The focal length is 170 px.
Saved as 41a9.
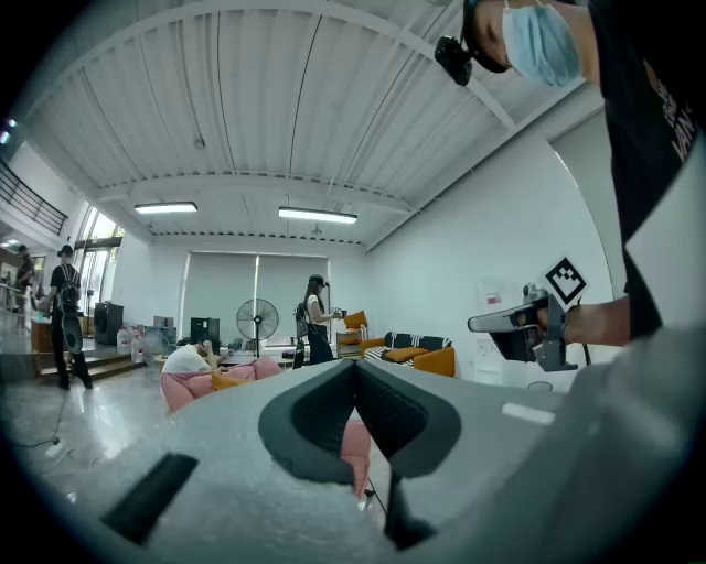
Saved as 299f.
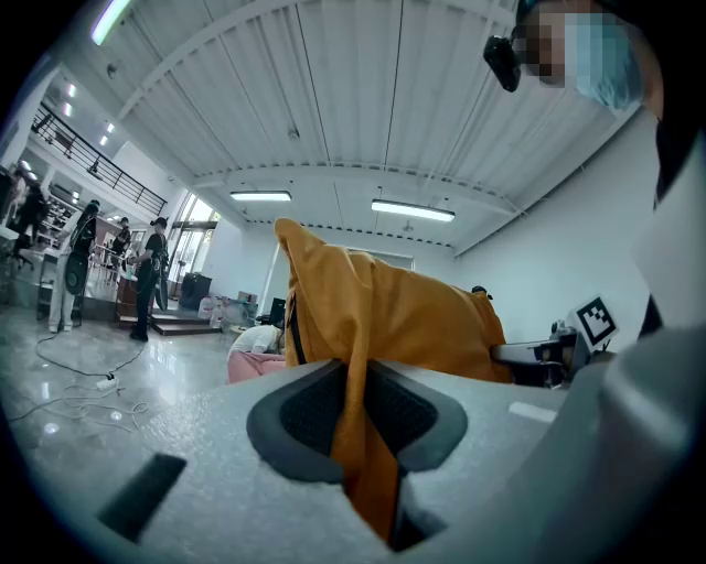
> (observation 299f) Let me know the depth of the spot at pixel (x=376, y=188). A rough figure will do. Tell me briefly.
8 ft from the camera.
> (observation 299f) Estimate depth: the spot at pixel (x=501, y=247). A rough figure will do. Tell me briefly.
8 ft from the camera.
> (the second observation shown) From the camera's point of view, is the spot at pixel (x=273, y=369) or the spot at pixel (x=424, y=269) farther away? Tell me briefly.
Farther: the spot at pixel (x=424, y=269)
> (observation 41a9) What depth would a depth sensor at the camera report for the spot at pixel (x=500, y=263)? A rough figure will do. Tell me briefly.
Close to 5 ft.
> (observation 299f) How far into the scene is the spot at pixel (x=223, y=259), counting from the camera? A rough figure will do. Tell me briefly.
It's roughly 13 ft from the lens.
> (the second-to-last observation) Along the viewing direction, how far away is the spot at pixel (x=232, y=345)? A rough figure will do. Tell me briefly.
10 ft.
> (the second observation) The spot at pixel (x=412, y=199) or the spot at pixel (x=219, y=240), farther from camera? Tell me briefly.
I think the spot at pixel (x=219, y=240).
